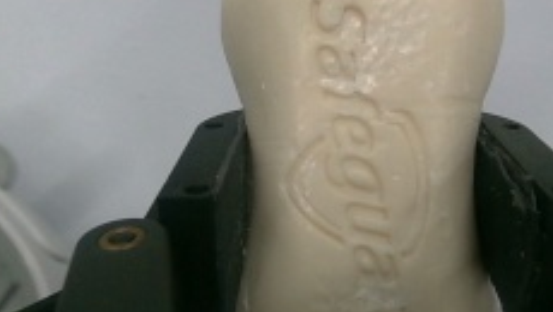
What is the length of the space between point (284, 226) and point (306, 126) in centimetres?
1.5

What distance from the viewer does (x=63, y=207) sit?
0.706 ft

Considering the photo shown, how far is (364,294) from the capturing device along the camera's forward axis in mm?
73

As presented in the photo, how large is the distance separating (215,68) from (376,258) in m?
0.162

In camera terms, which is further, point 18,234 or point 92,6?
point 92,6

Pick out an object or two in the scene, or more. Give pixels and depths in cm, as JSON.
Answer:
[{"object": "smooth cream soap bar", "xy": [366, 176], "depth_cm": 7.4}]

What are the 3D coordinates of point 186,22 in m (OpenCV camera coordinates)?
(-0.038, -0.057, 0.229)

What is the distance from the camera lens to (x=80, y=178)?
217 millimetres

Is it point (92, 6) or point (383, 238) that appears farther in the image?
point (92, 6)

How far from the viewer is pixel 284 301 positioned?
0.248 feet

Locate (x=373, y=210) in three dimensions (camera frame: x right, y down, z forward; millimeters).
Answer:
(14, 8, 74)

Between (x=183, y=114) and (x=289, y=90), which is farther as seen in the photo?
(x=183, y=114)

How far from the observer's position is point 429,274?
0.073 metres

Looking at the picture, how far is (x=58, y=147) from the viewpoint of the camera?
0.221m

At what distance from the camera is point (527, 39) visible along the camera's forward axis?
21.1cm

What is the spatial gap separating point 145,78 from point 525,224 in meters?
0.184

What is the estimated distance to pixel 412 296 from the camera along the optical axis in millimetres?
73
